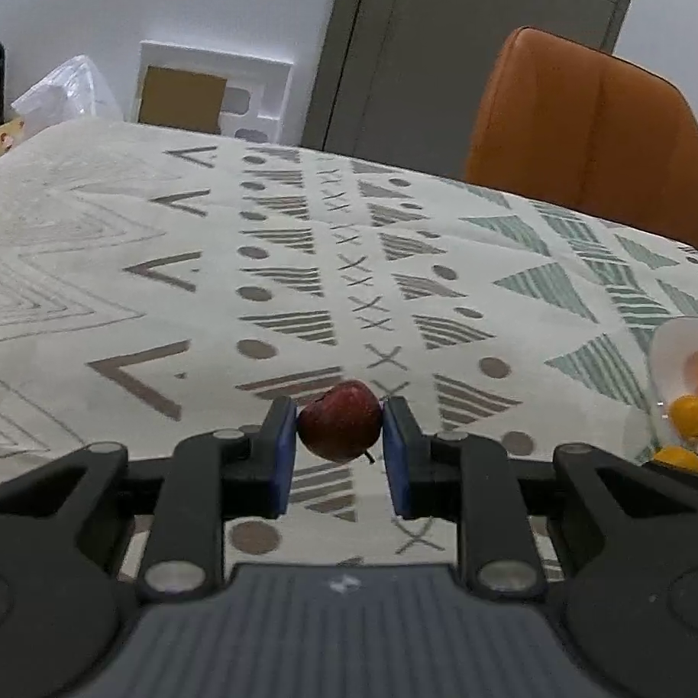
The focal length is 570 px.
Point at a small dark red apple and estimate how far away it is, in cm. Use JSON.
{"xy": [341, 421], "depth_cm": 13.3}
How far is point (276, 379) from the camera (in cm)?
24.7
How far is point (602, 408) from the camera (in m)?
0.286
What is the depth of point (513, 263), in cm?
40.1
